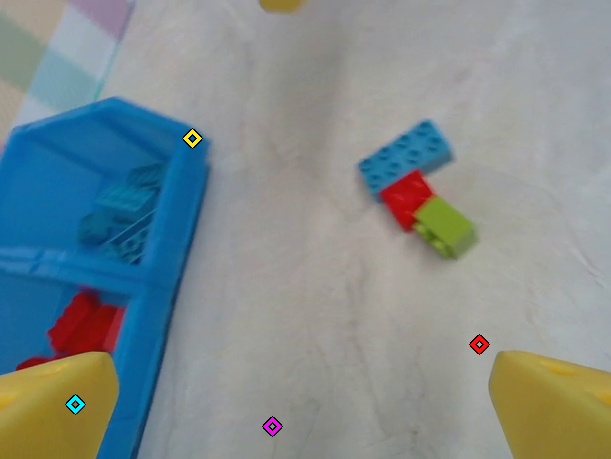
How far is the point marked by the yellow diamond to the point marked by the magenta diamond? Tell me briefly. 26.0 cm
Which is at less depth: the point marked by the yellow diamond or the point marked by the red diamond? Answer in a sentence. The point marked by the red diamond is closer.
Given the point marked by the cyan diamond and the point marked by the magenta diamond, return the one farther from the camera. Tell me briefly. the point marked by the magenta diamond
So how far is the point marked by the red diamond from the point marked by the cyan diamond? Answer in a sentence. It comes to 21.9 cm.
